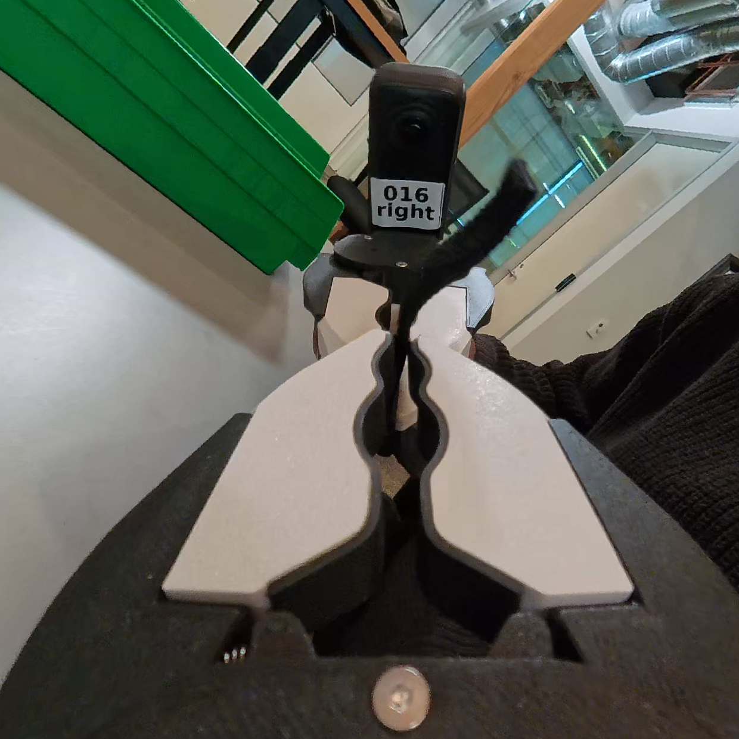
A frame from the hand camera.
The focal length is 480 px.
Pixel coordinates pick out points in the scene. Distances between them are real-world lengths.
Q1. Estimate the distance that separates the spot at 379,115 and the spot at 682,74.
A1. About 464.2 centimeters

Q2. Estimate the distance that separates the spot at 480,509 and the spot at 255,237.
A2. About 41.4 centimeters

Q3. Estimate the distance that separates the spot at 448,370 and the spot at 543,334.
A3. About 323.5 centimeters

Q4. What's the depth of the spot at 349,339 in this frame?
A4. About 18.2 centimeters

Q5. How far away from the viewer does the spot at 543,334 sit?
A5. About 311.6 centimeters

Q6. I'd like the distance from the camera to the spot at 379,115.
A6. About 22.6 centimeters

Q7. Estimate the camera's range to the spot at 255,237.
A7. About 44.6 centimeters

Q8. Which is closest to the camera between the spot at 682,74 and the spot at 448,370?
A8. The spot at 448,370

